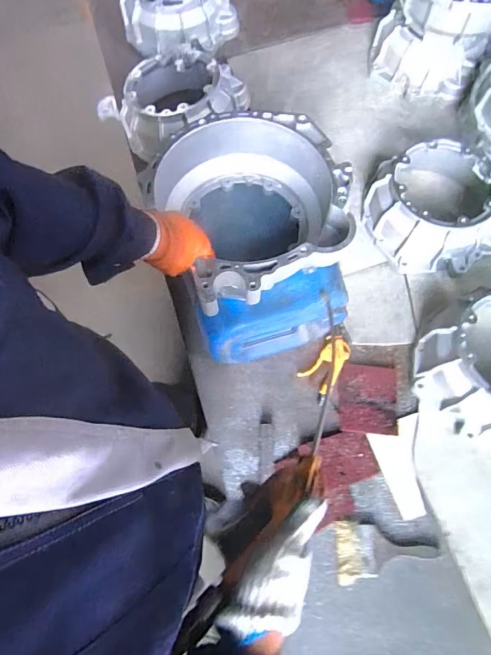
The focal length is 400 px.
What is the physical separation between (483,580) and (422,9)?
1325 mm

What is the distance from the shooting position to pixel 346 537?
80.4 centimetres

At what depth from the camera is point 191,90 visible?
3.962 feet

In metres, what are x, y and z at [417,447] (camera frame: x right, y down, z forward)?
(0.375, 0.262, 0.879)

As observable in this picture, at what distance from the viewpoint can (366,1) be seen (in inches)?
52.14

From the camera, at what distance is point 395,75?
1.165 m

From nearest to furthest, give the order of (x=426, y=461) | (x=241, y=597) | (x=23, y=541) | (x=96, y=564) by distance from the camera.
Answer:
(x=23, y=541)
(x=96, y=564)
(x=241, y=597)
(x=426, y=461)

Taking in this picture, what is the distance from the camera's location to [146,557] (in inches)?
9.09

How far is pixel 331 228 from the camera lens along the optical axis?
2.238 ft

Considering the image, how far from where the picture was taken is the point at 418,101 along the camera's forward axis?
117.5cm

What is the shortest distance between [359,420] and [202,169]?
61.6cm

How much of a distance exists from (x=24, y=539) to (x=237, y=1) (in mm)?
1637

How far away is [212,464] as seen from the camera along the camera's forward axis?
2.830 feet

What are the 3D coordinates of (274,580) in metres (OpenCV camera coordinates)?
(0.022, 0.198, 0.314)

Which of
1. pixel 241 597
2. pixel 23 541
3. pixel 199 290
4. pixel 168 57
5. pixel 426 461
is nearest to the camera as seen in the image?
pixel 23 541

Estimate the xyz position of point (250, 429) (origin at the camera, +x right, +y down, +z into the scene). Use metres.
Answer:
(0.010, 0.223, 0.881)

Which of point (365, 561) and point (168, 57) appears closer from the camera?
point (365, 561)

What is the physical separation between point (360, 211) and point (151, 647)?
1040 millimetres

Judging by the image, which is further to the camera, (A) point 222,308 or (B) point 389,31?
(B) point 389,31

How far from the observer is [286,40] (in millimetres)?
1277

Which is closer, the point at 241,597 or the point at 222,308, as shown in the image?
the point at 241,597

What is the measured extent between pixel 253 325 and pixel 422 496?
52.4 centimetres

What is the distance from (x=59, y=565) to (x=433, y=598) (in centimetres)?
85.3
